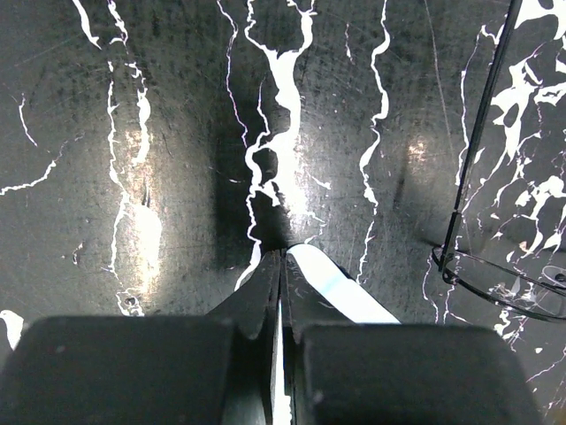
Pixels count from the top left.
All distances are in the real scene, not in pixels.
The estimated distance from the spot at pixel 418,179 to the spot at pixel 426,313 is 0.07m.
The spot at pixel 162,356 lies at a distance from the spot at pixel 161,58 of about 0.11m.
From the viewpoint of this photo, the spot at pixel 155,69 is 0.12m away.
